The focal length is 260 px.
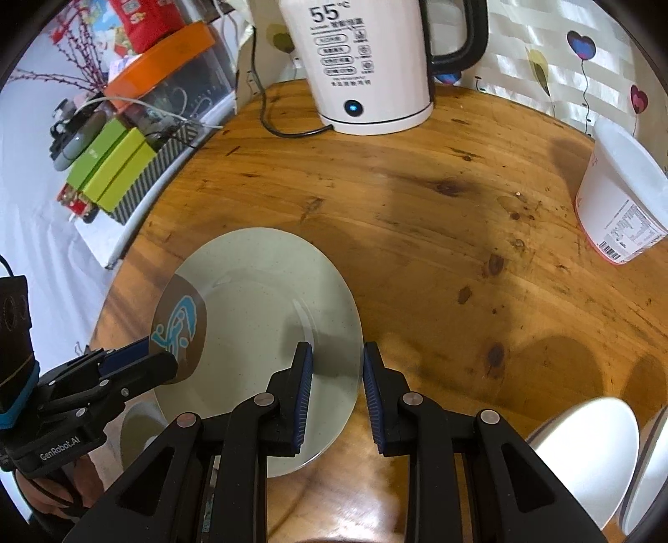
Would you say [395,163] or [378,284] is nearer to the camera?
[378,284]

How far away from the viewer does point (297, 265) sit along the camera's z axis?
13.9cm

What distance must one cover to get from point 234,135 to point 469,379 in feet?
1.376

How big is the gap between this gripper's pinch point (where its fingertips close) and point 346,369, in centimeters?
1.4

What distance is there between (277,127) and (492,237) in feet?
0.977

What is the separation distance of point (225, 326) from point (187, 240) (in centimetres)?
16.0

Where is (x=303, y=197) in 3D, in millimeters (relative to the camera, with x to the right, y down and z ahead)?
(-28, -80, 229)

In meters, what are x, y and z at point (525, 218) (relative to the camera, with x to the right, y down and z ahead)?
(0.162, -0.055, 0.168)

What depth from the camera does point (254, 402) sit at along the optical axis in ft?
0.245

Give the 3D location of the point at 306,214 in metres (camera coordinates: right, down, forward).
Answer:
(-0.024, -0.061, 0.220)

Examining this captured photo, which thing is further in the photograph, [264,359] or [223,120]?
[223,120]

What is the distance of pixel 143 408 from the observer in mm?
174

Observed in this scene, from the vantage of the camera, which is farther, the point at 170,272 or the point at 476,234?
the point at 170,272

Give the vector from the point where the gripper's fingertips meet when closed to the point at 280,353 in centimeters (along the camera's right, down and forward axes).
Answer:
(-3.0, 0.2, 0.6)

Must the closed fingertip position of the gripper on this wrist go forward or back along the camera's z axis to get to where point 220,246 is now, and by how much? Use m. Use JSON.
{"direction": "forward", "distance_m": 0.026}

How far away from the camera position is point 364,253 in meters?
0.191

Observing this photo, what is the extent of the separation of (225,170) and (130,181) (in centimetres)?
24.4

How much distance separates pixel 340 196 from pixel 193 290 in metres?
0.145

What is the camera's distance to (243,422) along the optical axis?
2.58 inches

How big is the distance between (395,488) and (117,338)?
34.1cm

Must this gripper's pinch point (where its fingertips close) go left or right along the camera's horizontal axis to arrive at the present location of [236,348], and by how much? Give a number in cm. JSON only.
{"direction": "left", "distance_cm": 6.0}

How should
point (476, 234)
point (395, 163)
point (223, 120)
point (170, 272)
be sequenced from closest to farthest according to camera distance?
point (476, 234) → point (395, 163) → point (170, 272) → point (223, 120)

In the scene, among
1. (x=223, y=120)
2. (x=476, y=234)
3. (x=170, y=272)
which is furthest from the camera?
(x=223, y=120)

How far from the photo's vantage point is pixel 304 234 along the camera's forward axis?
0.695ft

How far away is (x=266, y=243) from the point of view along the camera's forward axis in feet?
0.484

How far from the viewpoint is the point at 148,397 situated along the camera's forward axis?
0.185m

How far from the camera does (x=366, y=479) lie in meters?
0.129
